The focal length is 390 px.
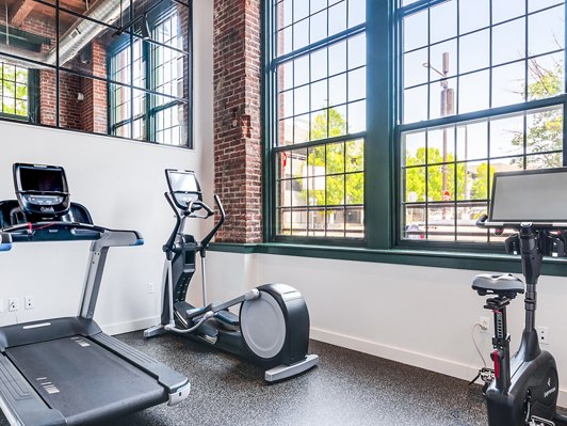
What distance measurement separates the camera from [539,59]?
9.74 feet

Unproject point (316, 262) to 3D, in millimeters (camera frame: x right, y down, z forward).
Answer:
(349, 526, 4190)

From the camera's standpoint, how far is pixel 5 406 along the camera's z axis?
218 cm

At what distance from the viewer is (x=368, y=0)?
3874 mm

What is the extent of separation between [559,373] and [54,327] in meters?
3.99

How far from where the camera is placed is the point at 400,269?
11.5ft

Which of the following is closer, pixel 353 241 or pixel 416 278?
pixel 416 278

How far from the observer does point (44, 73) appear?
4989 millimetres

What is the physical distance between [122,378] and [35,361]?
0.79 meters

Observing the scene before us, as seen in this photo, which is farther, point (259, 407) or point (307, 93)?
point (307, 93)

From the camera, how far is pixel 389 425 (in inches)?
95.8

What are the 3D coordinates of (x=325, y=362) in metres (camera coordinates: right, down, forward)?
(0.38, 1.34, 3.51)

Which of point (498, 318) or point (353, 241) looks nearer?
point (498, 318)

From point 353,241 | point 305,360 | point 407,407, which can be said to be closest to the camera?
point 407,407

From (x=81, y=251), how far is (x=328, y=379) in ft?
9.44

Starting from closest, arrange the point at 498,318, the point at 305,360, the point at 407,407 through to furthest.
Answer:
the point at 498,318 < the point at 407,407 < the point at 305,360

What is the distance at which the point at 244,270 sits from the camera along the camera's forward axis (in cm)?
473

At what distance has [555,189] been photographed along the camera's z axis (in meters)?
2.29

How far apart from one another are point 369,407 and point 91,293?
271cm

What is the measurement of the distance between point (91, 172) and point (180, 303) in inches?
67.6

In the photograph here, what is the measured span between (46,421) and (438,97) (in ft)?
12.1

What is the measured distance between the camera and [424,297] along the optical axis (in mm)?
3331

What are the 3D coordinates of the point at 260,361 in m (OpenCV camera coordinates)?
(-0.19, 1.25, 3.29)
